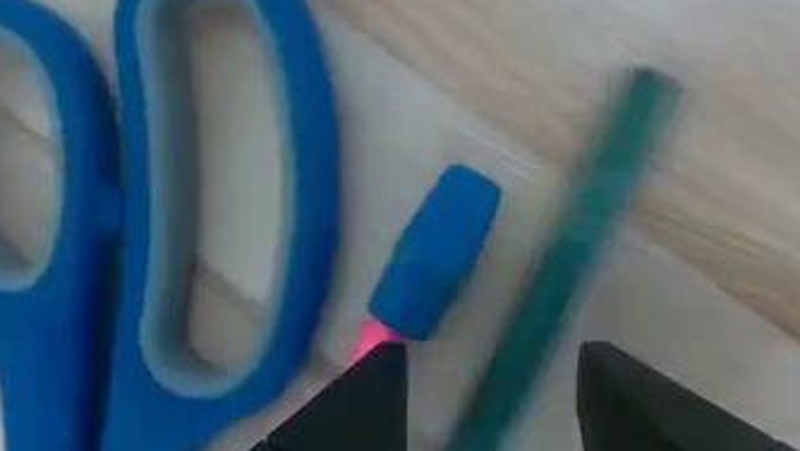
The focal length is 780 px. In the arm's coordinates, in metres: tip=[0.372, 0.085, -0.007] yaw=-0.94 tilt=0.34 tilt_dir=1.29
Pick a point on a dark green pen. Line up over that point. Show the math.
Dark green pen: pixel (528, 344)
Where the gripper would land: (502, 361)
Gap right in the picture ≈ 0.003 m
Gap up in the picture ≈ 0.003 m
Picture right, in the arm's axes = (cos(yaw), sin(yaw)) = (cos(-0.94), sin(-0.94)) = (0.590, -0.808)
Picture up, in the arm's axes = (-sin(yaw), cos(yaw)) = (0.808, 0.590)
Move = gap right · picture right + gap up · picture up = 0.003 · (0.590, -0.808) + 0.003 · (0.808, 0.590) = (0.004, -0.001) m
New position = tip + move = (0.372, 0.085) + (0.004, -0.001) = (0.376, 0.084) m
Length of the move = √(0.004² + (-0.001)²) = 0.004 m
Lined up before the move (within 0.02 m)? 0.004 < 0.02, so yes
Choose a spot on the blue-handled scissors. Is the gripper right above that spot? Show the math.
Blue-handled scissors: pixel (108, 236)
Where the gripper would land: (502, 361)
Gap right in the picture ≈ -0.060 m
Gap up in the picture ≈ 0.018 m
Picture right, in the arm's axes = (cos(yaw), sin(yaw)) = (cos(-0.94), sin(-0.94)) = (0.590, -0.808)
Picture up, in the arm's axes = (-sin(yaw), cos(yaw)) = (0.808, 0.590)
Move = gap right · picture right + gap up · picture up = -0.060 · (0.590, -0.808) + 0.018 · (0.808, 0.590) = (-0.021, 0.059) m
New position = tip + move = (0.372, 0.085) + (-0.021, 0.059) = (0.351, 0.144) m
Length of the move = √((-0.021)² + 0.059²) = 0.063 m
Lined up (within 0.02 m)? 0.063 ≥ 0.02, so no
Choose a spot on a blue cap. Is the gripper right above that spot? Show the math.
Blue cap: pixel (432, 255)
Where the gripper would land: (502, 361)
Gap right in the picture ≈ -0.009 m
Gap up in the picture ≈ 0.016 m
Picture right, in the arm's axes = (cos(yaw), sin(yaw)) = (cos(-0.94), sin(-0.94)) = (0.590, -0.808)
Picture up, in the arm's axes = (-sin(yaw), cos(yaw)) = (0.808, 0.590)
Move = gap right · picture right + gap up · picture up = -0.009 · (0.590, -0.808) + 0.016 · (0.808, 0.590) = (0.008, 0.017) m
New position = tip + move = (0.372, 0.085) + (0.008, 0.017) = (0.380, 0.102) m
Length of the move = √(0.008² + 0.017²) = 0.019 m
Lined up (within 0.02 m)? 0.019 < 0.02, so yes
